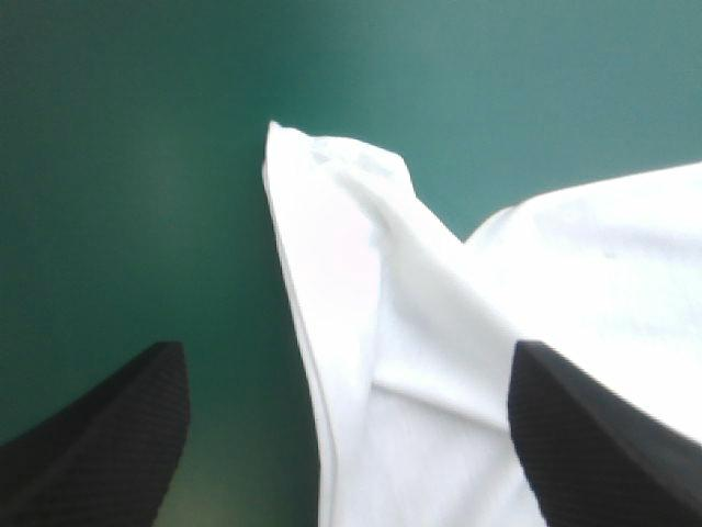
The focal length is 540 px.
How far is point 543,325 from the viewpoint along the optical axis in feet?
0.748

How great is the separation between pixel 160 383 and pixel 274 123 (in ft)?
0.610

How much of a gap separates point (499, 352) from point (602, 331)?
4.4cm

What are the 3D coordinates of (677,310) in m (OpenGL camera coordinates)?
(0.134, -0.030, -0.222)

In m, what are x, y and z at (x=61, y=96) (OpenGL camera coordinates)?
(-0.152, 0.075, -0.293)

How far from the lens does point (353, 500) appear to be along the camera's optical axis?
0.219 metres

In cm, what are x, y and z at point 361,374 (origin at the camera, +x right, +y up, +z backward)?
(0.6, -5.8, -22.8)

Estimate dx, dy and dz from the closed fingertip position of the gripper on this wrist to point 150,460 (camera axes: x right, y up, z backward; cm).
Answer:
(-3.7, -1.0, 2.0)

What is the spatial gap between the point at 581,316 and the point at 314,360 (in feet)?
0.373

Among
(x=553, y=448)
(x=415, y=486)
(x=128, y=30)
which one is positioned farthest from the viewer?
(x=128, y=30)

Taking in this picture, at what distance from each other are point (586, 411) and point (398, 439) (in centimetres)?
14.7

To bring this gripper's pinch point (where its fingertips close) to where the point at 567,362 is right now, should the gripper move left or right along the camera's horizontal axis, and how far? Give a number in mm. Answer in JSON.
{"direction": "right", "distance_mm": 41}

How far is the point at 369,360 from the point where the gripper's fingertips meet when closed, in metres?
0.111

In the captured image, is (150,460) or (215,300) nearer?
(150,460)

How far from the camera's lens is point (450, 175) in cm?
25.1

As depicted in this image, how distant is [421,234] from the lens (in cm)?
23.7

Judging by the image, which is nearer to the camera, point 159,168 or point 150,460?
point 150,460

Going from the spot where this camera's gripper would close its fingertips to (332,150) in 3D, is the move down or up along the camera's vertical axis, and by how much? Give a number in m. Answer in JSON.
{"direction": "up", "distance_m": 0.073}

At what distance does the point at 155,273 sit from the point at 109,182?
0.055 m

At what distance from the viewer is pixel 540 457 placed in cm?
10.3

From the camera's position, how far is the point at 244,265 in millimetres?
255

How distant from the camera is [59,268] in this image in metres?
0.264

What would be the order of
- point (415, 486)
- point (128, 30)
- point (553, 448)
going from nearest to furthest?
point (553, 448)
point (415, 486)
point (128, 30)

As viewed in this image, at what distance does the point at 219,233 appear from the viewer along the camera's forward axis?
25.9 centimetres

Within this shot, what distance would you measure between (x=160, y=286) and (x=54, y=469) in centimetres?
19.1

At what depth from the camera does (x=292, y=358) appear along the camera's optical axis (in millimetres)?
240
